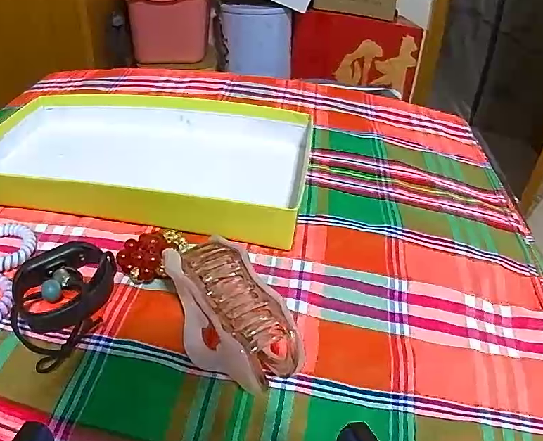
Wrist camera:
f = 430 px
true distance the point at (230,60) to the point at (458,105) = 116.2 cm.
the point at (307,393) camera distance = 20.5 cm.
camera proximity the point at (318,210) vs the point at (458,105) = The point at (318,210).
